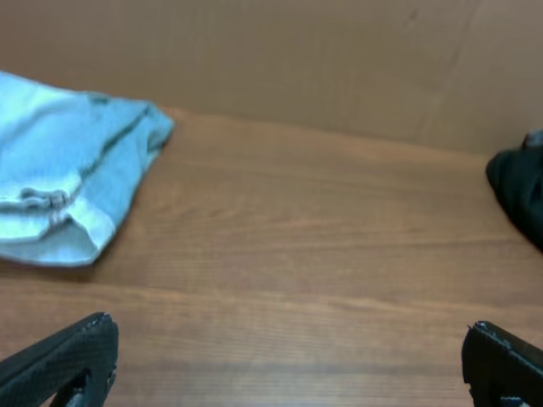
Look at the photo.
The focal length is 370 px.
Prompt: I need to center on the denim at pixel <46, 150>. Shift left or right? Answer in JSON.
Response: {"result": "left"}

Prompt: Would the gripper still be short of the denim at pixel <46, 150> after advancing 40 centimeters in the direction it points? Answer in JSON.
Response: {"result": false}

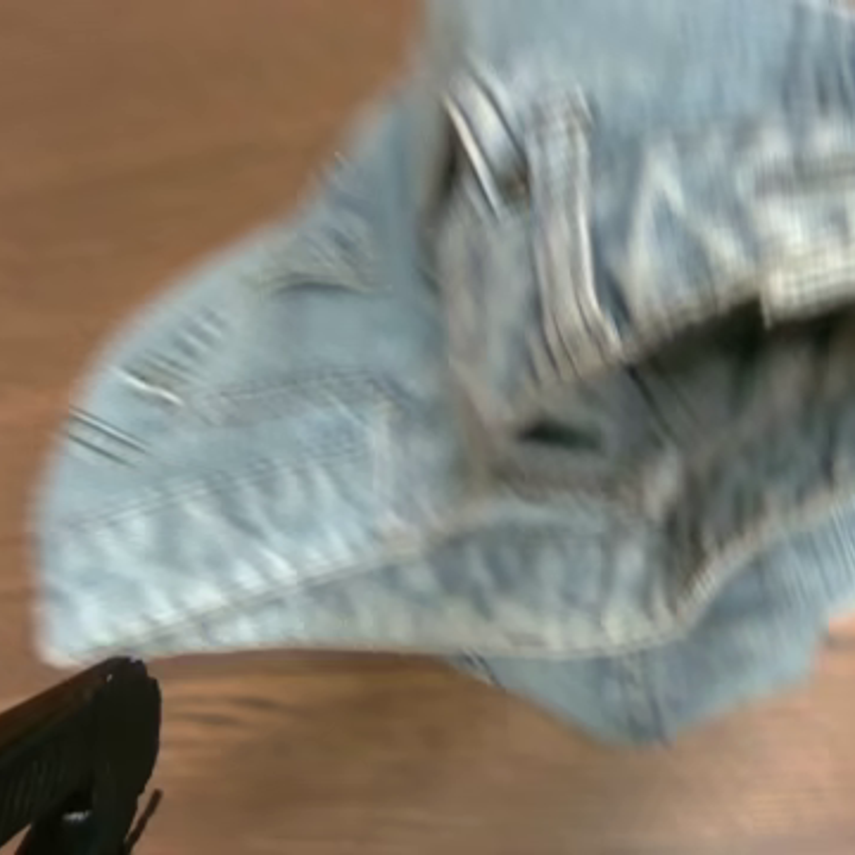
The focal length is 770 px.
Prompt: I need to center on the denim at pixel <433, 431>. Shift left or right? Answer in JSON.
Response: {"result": "left"}

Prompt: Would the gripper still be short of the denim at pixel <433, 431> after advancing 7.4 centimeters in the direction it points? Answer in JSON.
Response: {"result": true}

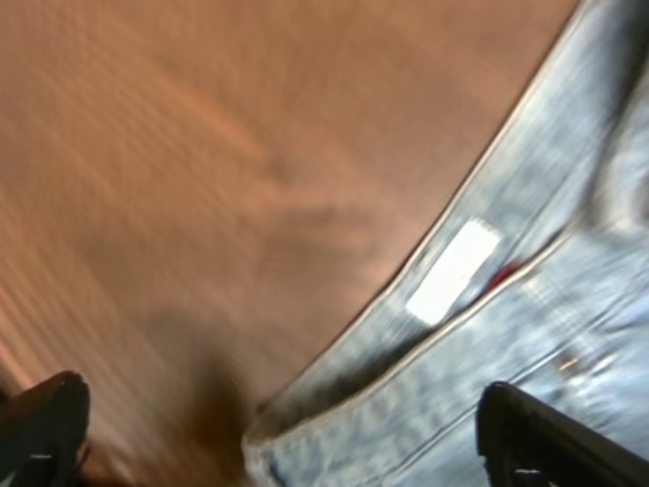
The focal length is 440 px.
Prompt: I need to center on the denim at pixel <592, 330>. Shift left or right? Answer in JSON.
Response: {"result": "right"}

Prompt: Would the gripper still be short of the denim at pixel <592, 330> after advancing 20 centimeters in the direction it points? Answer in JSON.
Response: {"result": false}

